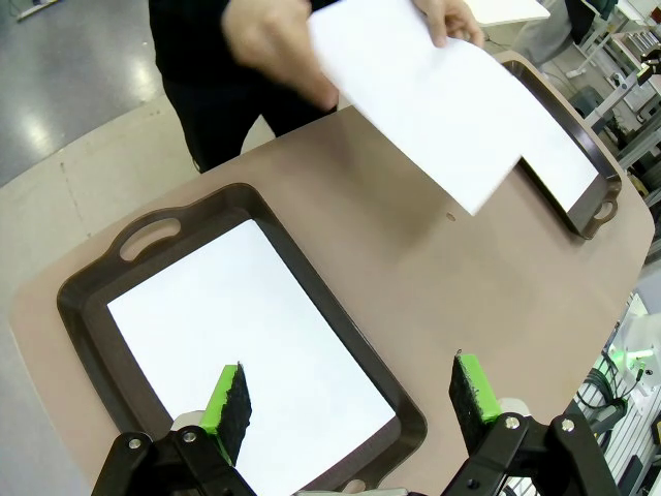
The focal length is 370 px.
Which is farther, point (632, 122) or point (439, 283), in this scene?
point (632, 122)

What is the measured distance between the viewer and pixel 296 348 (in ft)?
1.371

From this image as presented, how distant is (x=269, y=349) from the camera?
1.348ft

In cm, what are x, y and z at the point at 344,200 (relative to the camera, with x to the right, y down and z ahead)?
(2.1, -6.9, 50.8)

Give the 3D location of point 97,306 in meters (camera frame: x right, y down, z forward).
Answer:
(-0.277, 0.066, 0.384)

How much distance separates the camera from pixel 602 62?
8.610 feet

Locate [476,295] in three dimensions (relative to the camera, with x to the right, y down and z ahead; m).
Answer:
(0.208, 0.061, 0.497)

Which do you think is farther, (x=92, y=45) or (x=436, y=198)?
(x=92, y=45)

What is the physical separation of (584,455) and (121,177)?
1.687m

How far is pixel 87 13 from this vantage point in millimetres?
1762

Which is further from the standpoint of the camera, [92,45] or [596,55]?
[596,55]

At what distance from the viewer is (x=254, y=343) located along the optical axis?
411 mm

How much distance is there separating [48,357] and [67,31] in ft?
8.083

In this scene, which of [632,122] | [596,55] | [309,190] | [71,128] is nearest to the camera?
[309,190]

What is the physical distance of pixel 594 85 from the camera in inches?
97.31

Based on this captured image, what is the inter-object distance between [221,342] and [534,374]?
43.5 centimetres

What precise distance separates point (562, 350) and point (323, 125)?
51.7cm

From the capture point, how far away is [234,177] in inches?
19.19

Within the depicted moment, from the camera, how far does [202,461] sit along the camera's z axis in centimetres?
8.0

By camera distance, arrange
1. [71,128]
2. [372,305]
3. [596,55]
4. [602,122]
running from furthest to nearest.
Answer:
[596,55], [602,122], [71,128], [372,305]

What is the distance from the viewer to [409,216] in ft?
1.707

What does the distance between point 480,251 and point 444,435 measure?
0.881ft

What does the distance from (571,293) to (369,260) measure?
1.208ft
